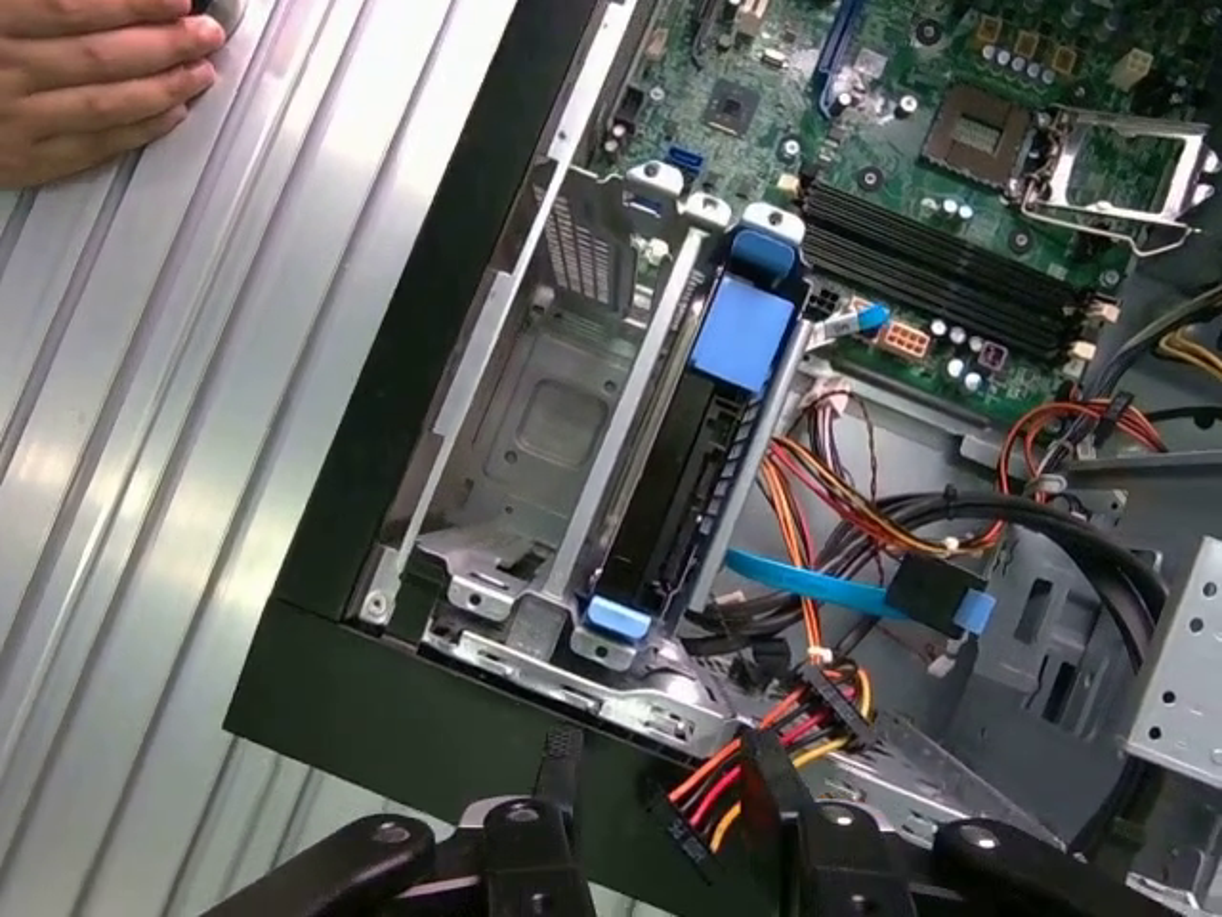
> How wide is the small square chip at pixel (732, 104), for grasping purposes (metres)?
0.022 m
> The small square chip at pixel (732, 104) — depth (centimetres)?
35.0 cm
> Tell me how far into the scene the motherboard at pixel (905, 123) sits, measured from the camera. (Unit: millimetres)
352 mm
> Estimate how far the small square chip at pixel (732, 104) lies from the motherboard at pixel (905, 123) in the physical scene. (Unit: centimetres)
8.3 cm
